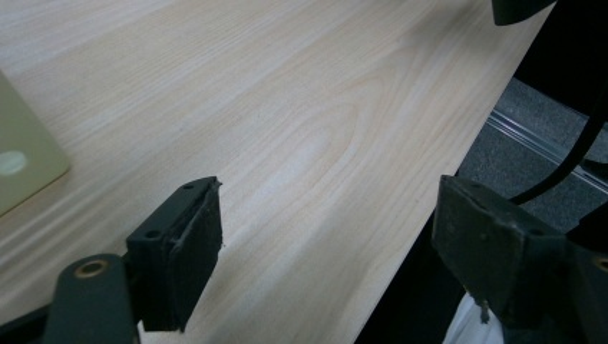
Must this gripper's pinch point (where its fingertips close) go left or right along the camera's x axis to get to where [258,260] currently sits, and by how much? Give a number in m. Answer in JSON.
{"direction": "left", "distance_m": 0.027}

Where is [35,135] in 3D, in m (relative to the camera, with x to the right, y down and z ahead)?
(-0.089, -0.012, 0.102)

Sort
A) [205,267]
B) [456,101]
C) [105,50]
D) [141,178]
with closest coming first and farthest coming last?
[205,267] → [141,178] → [105,50] → [456,101]

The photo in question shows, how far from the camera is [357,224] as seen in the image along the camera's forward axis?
0.434ft

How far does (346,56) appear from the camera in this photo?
18.8 cm

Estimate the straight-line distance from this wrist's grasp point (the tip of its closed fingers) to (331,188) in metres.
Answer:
0.026

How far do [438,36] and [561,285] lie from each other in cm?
19.7

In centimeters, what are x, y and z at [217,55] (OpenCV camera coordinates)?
(-4.8, -6.5, 17.1)

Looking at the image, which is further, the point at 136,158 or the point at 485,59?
the point at 485,59

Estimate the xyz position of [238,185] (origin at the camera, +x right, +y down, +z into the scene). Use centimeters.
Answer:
(-2.8, 0.6, 13.3)

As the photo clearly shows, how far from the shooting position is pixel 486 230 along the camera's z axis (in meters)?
0.072

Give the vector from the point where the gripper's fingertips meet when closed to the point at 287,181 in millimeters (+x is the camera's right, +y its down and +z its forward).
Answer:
(-17, -3, 24)

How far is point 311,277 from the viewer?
4.64 inches

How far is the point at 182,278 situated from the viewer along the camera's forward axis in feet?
0.212

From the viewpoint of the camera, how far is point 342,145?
152 millimetres

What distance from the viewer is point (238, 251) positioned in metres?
0.119

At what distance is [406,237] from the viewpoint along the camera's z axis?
13.3cm

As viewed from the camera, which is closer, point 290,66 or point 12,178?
point 12,178

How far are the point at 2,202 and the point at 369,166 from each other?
14.2 centimetres

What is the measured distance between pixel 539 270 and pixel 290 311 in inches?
3.04

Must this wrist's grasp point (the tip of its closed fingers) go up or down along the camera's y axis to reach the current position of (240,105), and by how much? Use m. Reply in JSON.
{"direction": "up", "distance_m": 0.041}

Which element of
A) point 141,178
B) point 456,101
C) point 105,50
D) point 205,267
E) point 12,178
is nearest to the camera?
point 205,267

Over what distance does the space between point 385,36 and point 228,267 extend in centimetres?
17.3

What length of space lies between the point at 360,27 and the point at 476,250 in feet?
0.566

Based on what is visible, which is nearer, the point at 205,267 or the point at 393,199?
the point at 205,267

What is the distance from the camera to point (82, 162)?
127 mm

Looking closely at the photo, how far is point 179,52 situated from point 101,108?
5.1 centimetres
